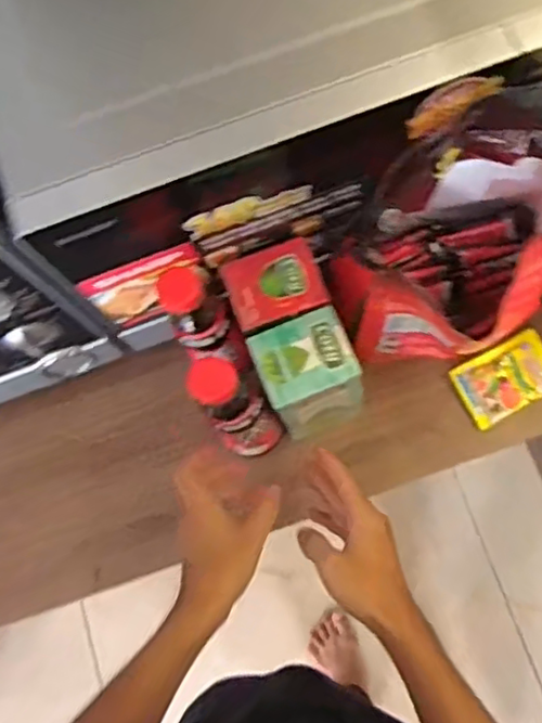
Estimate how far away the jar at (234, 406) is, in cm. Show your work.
Opposite edges: (196, 358), (266, 453)
Actual span ≈ 10.4 cm
Span in pixels = √((266 − 196)² + (453 − 358)²) = 118 px
Focal length ≈ 710 px
Distance = focal length × actual span / span in pixels = 710 × 10.4 / 118 = 62.6 cm
